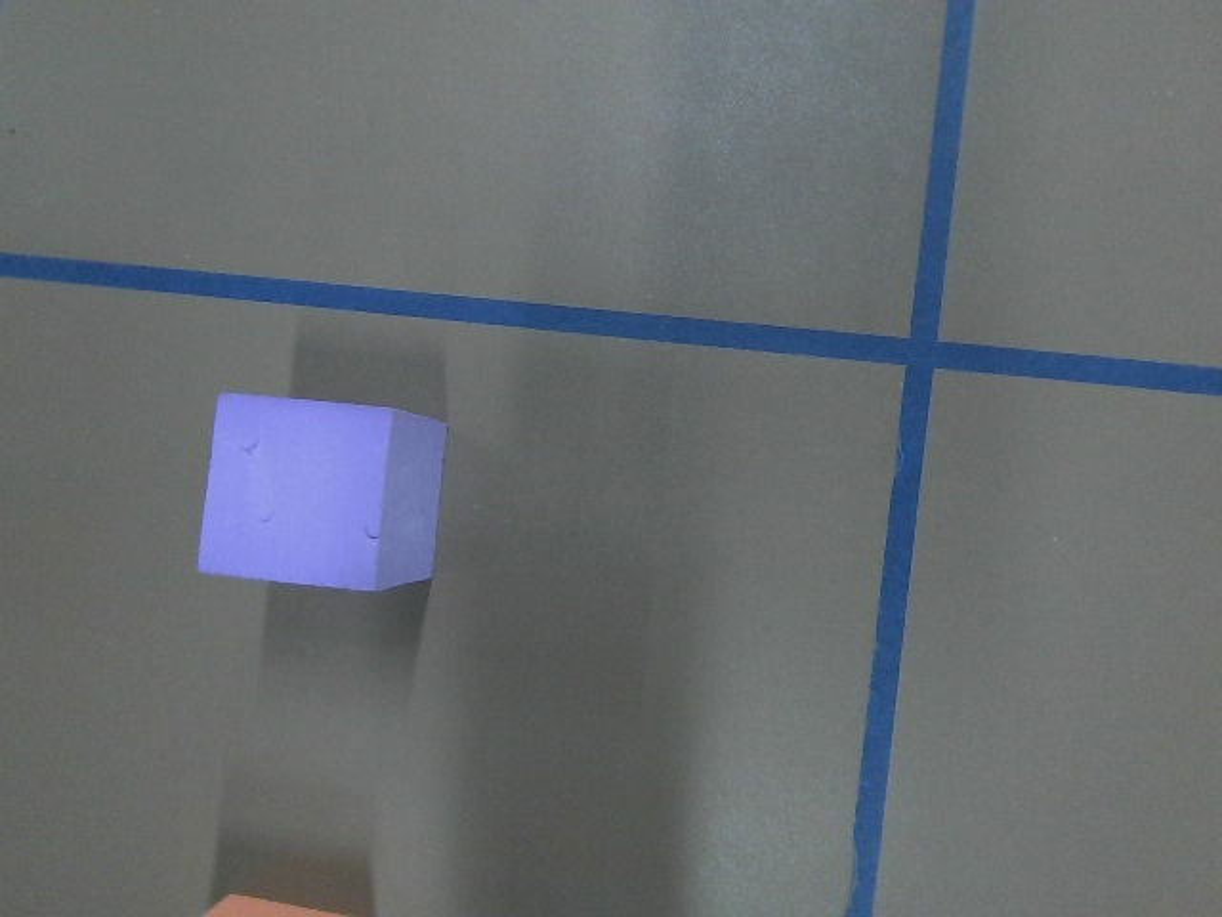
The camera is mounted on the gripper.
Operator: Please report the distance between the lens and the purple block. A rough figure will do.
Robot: 0.29 m
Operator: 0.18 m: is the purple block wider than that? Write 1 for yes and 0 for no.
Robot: 0
